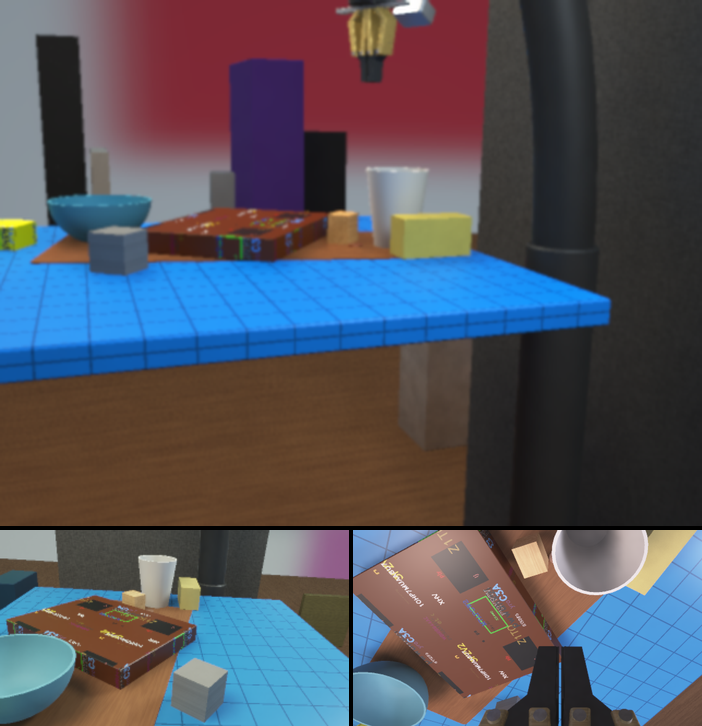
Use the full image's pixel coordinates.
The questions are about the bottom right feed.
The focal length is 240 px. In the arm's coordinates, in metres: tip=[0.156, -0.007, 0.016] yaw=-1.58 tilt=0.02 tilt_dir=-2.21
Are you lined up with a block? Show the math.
Block: at (530, 555)
Spot straight below the gripper: (558, 569)
Offset right in the image ≈ -0.032 m
Offset up in the image ≈ -0.010 m, ignoring height (the point only appears above the landing spot because of the viewpoint)
Image right, in the arm's axes = (cos(yaw), sin(yaw)) = (cos(-1.58), sin(-1.58)) = (-0.009, -1.000)
Image up, in the arm's axes = (-sin(yaw), cos(yaw)) = (1.000, -0.009)
Move = offset right * image right + offset up * image up = -0.032 * (-0.009, -1.000) + (-0.010) * (1.000, -0.009) = (-0.010, 0.032) m
New position = tip + move = (0.156, -0.007) + (-0.010, 0.032) = (0.146, 0.025) m
Distance to move = sqrt((-0.010)^2 + 0.032^2) = 0.034 m
Lined up (within 0.02 m)? 0.034 >= 0.02, so no
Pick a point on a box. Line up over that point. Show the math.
Box: at (458, 607)
Spot straight below the gripper: (558, 569)
Offset right in the image ≈ -0.133 m
Offset up in the image ≈ -0.087 m
Image right, in the arm's axes = (cos(yaw), sin(yaw)) = (cos(-1.58), sin(-1.58)) = (-0.009, -1.000)
Image up, in the arm's axes = (-sin(yaw), cos(yaw)) = (1.000, -0.009)
Move = offset right * image right + offset up * image up = -0.133 * (-0.009, -1.000) + (-0.087) * (1.000, -0.009) = (-0.086, 0.134) m
New position = tip + move = (0.156, -0.007) + (-0.086, 0.134) = (0.070, 0.127) m
Distance to move = sqrt((-0.086)^2 + 0.134^2) = 0.159 m
Lined up before moving (within 0.02 m)? 0.159 >= 0.02, so no
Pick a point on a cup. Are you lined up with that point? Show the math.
Cup: at (599, 547)
Spot straight below the gripper: (558, 569)
Offset right in the image ≈ 0.052 m
Offset up in the image ≈ -0.008 m, ignoring height (the point only appears above the landing spot because of the viewpoint)
Image right, in the arm's axes = (cos(yaw), sin(yaw)) = (cos(-1.58), sin(-1.58)) = (-0.009, -1.000)
Image up, in the arm's axes = (-sin(yaw), cos(yaw)) = (1.000, -0.009)
Move = offset right * image right + offset up * image up = 0.052 * (-0.009, -1.000) + (-0.008) * (1.000, -0.009) = (-0.008, -0.052) m
New position = tip + move = (0.156, -0.007) + (-0.008, -0.052) = (0.148, -0.059) m
Distance to move = sqrt((-0.008)^2 + (-0.052)^2) = 0.053 m
Lined up (within 0.02 m)? 0.053 >= 0.02, so no
